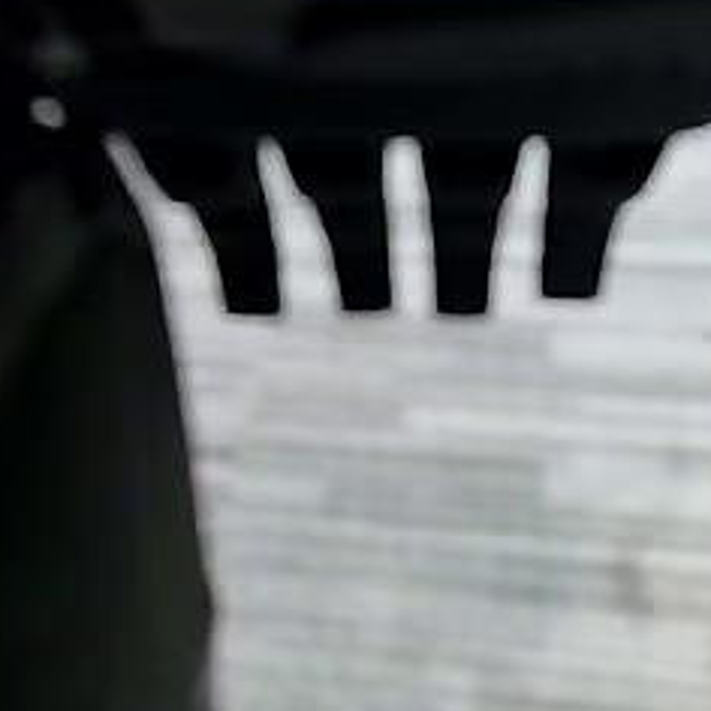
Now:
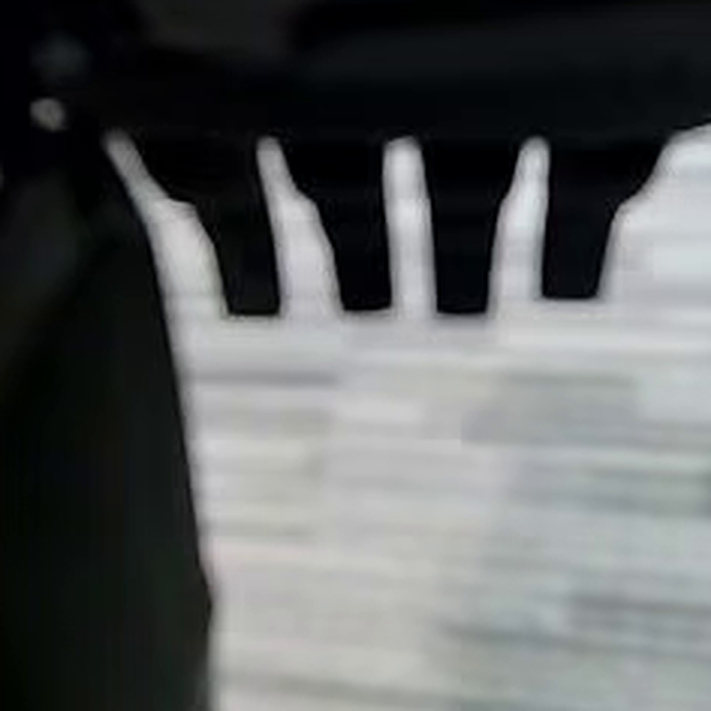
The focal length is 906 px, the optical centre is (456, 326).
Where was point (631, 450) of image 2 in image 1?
[535, 542]
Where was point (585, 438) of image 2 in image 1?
[489, 528]
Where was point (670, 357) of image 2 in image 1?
[576, 447]
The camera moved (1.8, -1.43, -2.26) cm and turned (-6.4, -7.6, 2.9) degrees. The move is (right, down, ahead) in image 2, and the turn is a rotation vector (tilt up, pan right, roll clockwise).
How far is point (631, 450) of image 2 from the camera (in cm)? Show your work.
Same point in image 1: (535, 542)
Lens distortion: small
Without the rotation = (535, 542) rotated by (6.4, 7.6, -2.9) degrees = (664, 433)
Parallax in x = 664 - 631 = 33 px
Pixels from centre = 664 - 456 = 208 px
Depth = (focal length * move right - pixels from centre * move ahead) / parallax = (906 * 1.8 - 208 * (-2.26)) / 33 = (1630.8 - (-470.08)) / 33 = 2100.88 / 33 = 63.7 cm
